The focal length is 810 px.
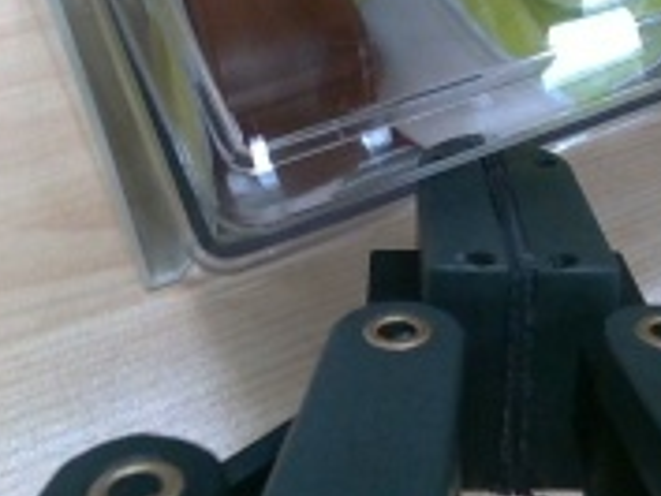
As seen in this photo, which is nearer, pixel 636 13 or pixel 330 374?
pixel 330 374

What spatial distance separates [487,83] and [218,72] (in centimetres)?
4.4

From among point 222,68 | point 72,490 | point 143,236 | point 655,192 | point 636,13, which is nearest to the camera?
point 72,490

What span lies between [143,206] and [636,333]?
0.120 m

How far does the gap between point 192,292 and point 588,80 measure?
105 millimetres

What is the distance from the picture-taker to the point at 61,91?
0.733 feet

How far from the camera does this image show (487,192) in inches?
4.29

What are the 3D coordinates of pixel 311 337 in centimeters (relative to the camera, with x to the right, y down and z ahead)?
(-0.4, 2.0, 18.9)

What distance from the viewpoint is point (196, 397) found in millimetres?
181

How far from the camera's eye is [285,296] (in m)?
0.195

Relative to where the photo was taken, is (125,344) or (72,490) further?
(125,344)

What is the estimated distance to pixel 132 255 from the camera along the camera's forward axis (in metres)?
0.196

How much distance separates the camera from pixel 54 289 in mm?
194

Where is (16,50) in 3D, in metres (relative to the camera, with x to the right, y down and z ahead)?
(-0.084, -0.054, 0.231)

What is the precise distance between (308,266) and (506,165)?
0.265ft

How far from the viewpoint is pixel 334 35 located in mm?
129

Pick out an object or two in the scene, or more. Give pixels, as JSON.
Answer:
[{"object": "clear drawer", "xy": [203, 221]}]

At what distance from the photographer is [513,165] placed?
5.00 inches
